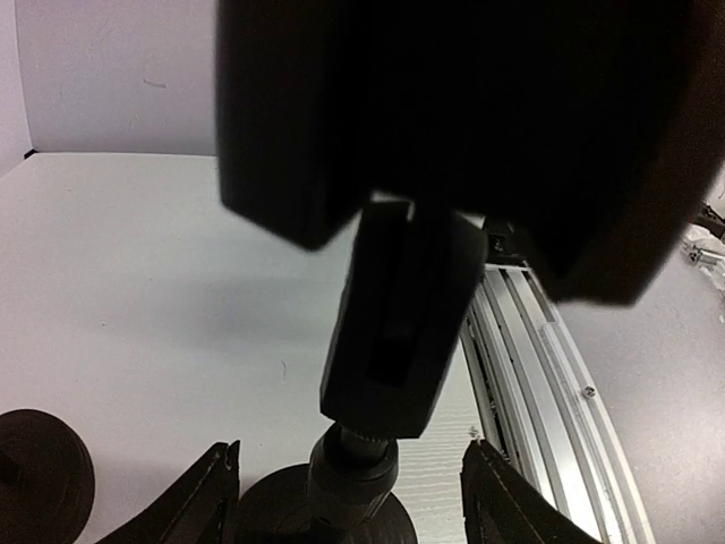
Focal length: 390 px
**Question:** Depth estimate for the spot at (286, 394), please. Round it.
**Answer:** About 26cm.

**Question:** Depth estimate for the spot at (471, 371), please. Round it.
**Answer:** About 30cm.

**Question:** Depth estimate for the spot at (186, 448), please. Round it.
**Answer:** About 22cm.

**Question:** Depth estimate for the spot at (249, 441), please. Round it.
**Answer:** About 23cm.

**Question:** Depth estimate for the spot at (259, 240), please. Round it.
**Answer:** About 40cm.

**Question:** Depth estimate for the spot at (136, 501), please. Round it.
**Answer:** About 18cm.

